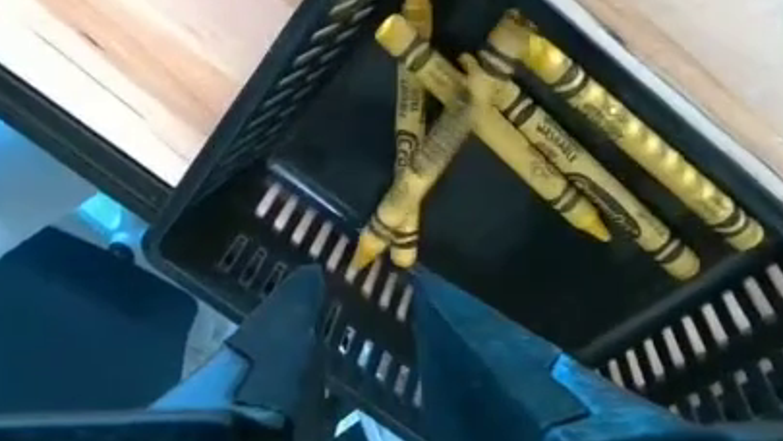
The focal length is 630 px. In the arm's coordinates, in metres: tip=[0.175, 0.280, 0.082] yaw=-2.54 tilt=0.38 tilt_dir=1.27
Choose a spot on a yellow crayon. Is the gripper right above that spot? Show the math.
Yellow crayon: at (401, 132)
Spot straight below the gripper: (449, 108)
Error right in the image ≈ -0.013 m
Error up in the image ≈ -0.010 m
Image right, in the arm's axes = (cos(yaw), sin(yaw)) = (cos(-2.54), sin(-2.54)) = (-0.824, -0.566)
Image up, in the arm's axes = (-sin(yaw), cos(yaw)) = (0.566, -0.824)
Move = error right × image right + error up × image up = -0.013 × (-0.824, -0.566) + (-0.010) × (0.566, -0.824) = (0.005, 0.016) m
Goal = tip + move = (0.175, 0.280) + (0.005, 0.016) = (0.180, 0.296) m
Distance to move = √(0.005² + 0.016²) = 0.017 m
Lined up (within 0.02 m)? 0.017 < 0.02, so yes
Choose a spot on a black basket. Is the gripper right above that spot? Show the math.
Black basket: at (507, 209)
Spot straight below the gripper: (449, 108)
Error right in the image ≈ 0.020 m
Error up in the image ≈ -0.036 m
Image right, in the arm's axes = (cos(yaw), sin(yaw)) = (cos(-2.54), sin(-2.54)) = (-0.824, -0.566)
Image up, in the arm's axes = (-sin(yaw), cos(yaw)) = (0.566, -0.824)
Move = error right × image right + error up × image up = 0.020 × (-0.824, -0.566) + (-0.036) × (0.566, -0.824) = (-0.037, 0.018) m
Goal = tip + move = (0.175, 0.280) + (-0.037, 0.018) = (0.138, 0.298) m
Distance to move = √((-0.037)² + 0.018²) = 0.041 m
Lined up (within 0.02 m)? 0.041 ≥ 0.02, so no
